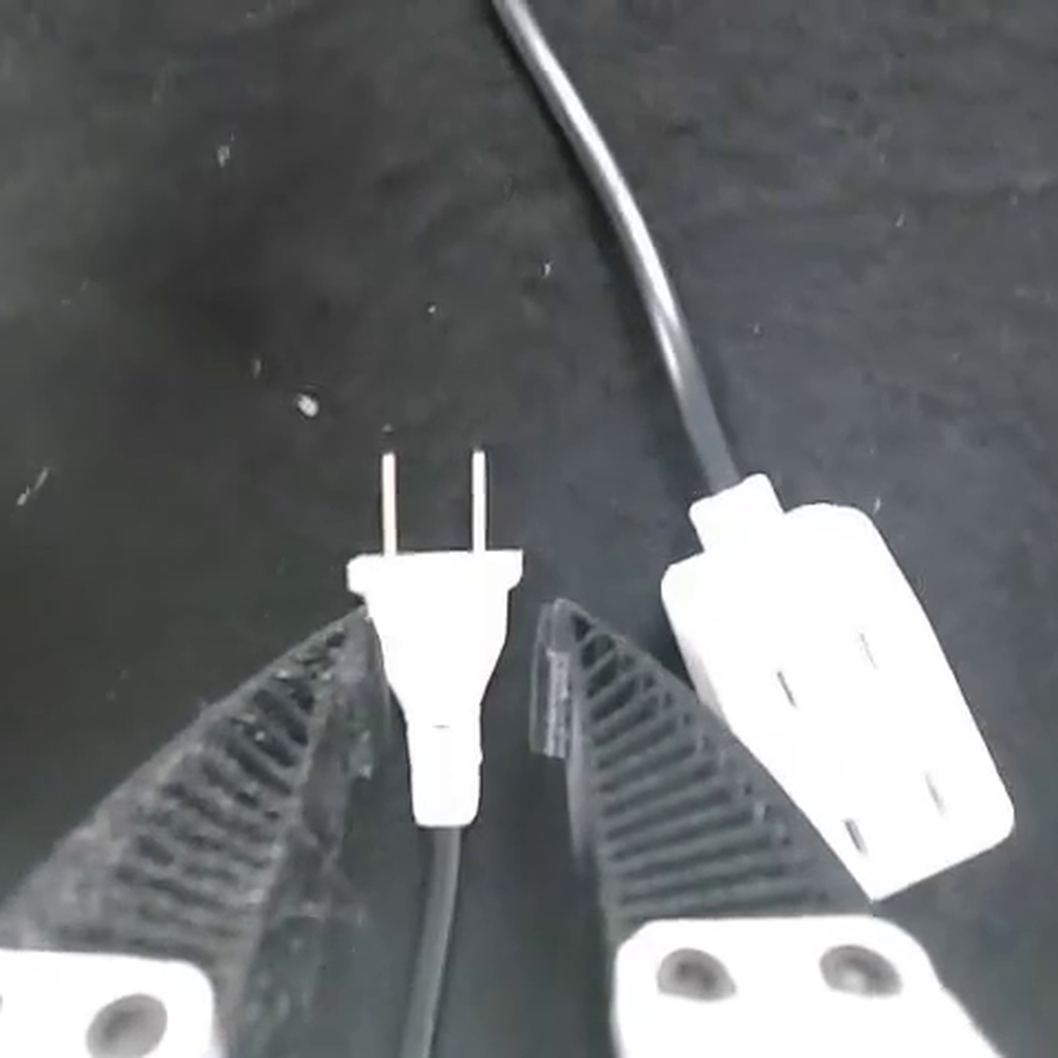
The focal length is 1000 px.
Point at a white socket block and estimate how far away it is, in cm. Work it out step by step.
Pixel: (838, 686)
Opposite edges: (730, 489), (924, 878)
Size in pixels = √((924 − 730)² + (878 − 489)²) = 435 px
Physical size ≈ 5.6 cm
Distance from the camera = focal length × physical size / size in pixels = 1000 × 5.6 / 435 = 12.9 cm
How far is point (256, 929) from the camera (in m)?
0.081
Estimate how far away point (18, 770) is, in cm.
15.1
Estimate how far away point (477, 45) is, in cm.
14.7
